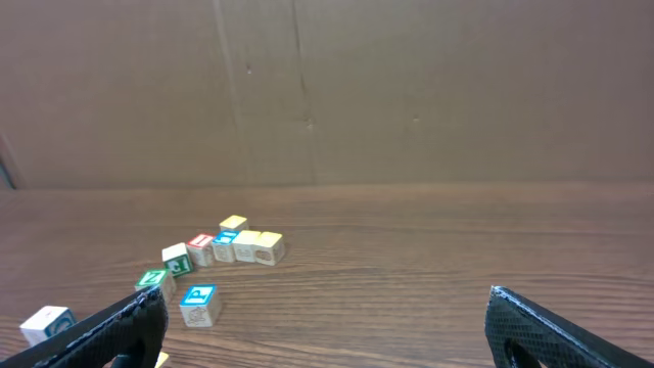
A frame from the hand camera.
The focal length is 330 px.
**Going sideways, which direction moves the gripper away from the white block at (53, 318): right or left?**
right

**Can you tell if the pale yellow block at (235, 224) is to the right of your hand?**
nope

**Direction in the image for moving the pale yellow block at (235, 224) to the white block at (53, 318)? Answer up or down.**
down

